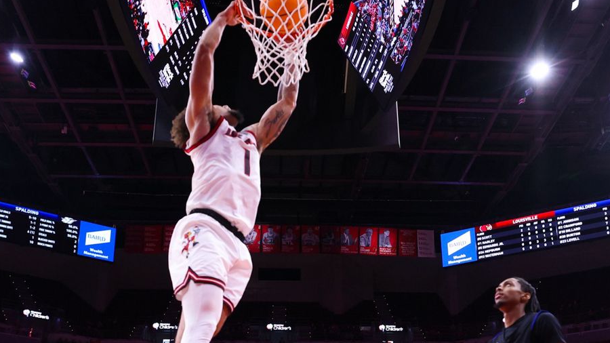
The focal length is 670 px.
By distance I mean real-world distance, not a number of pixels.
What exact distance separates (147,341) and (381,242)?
25.5 ft

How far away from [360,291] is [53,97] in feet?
38.1

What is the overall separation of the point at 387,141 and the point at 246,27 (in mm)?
3747

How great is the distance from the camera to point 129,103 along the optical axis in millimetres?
13887

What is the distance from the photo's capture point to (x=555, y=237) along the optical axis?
57.7ft

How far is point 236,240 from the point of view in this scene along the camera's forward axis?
9.87 feet

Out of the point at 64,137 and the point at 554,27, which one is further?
the point at 64,137

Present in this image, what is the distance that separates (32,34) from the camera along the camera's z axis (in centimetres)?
1186

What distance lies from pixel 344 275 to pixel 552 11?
11.7 meters

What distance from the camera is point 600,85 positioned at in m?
14.3

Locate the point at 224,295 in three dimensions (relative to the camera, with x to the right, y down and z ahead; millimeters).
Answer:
(-356, 548, 2978)

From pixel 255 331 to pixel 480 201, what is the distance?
8045mm

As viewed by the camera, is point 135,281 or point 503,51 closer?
point 503,51

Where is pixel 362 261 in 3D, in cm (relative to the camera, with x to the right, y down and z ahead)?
(183, 290, 2166)

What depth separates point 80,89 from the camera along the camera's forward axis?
44.9 ft

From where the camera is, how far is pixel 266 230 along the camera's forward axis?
826 inches

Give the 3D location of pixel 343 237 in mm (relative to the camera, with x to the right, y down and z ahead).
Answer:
(1222, 2080, 21255)

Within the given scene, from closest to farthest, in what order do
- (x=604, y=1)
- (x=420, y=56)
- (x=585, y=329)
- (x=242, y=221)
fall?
(x=242, y=221)
(x=420, y=56)
(x=604, y=1)
(x=585, y=329)

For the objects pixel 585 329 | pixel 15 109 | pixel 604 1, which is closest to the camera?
pixel 604 1

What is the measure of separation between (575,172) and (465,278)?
15.5 feet

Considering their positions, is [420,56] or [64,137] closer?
[420,56]

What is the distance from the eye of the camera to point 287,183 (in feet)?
64.5

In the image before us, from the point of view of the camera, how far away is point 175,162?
1820 centimetres
